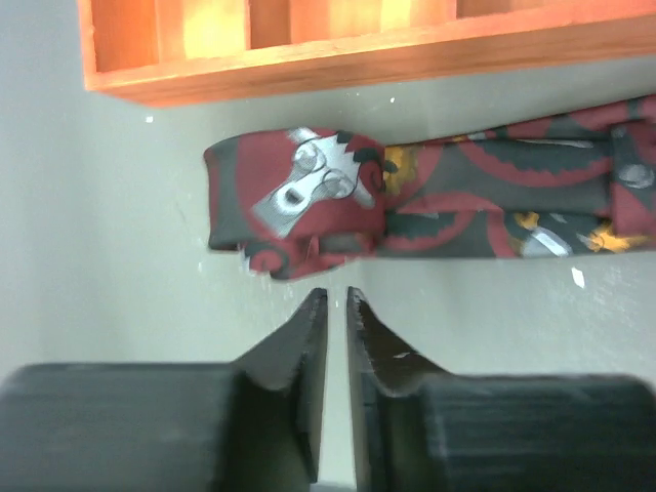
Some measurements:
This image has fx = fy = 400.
Input: What's the distance to the surface at (363,340) from the camera position in inches?
Output: 3.7 in
Input: Depth to the surface at (97,302), please. (in inches)
Output: 10.7 in
Input: So how far away from us is the surface at (158,150) in this picture in inches?
Output: 9.6 in
Input: Given 4 in, is the surface at (208,153) nearer the camera than that? Answer yes or no.
Output: No
Input: does the surface at (304,270) sit closer to the lens than the surface at (167,33) does
Answer yes or no.
Output: Yes
